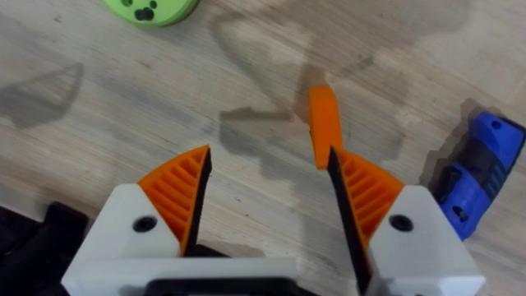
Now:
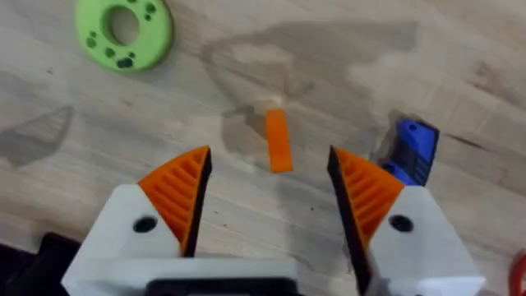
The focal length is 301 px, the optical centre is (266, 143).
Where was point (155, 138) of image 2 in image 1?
[176, 109]
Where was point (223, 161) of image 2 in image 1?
[251, 143]
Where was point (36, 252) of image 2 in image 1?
[41, 220]
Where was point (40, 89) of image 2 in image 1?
[47, 40]
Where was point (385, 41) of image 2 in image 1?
[474, 9]
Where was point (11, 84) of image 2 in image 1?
[13, 31]
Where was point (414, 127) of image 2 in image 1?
[498, 125]
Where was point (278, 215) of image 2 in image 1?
[308, 210]
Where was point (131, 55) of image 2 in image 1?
[153, 5]
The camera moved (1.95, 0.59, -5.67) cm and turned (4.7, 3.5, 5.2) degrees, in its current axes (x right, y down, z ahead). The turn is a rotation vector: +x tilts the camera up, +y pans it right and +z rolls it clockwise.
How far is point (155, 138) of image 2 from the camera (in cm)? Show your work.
Same point in image 1: (176, 109)
Lens distortion: small
With the camera's turn undone = (176, 109) rotated by (-4.7, -3.5, -5.2) degrees = (154, 143)
Shift in y = 143 - 138 = 5 px, too small to triangulate
Depth by eye ≈ 35.0 cm
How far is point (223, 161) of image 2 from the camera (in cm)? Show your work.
Same point in image 1: (251, 143)
Lens distortion: small
With the camera's turn undone = (251, 143) rotated by (-4.7, -3.5, -5.2) degrees = (234, 170)
Shift in x = 234 - 223 = 11 px
Pixels from centre = 234 - 266 = -32 px
Depth = (focal length * move right - pixels from centre * move ahead) / shift = (301 * 1.95 - (-32) * (-5.67)) / 11 = (586.95 - 181.44) / 11 = 405.51 / 11 = 36.9 cm
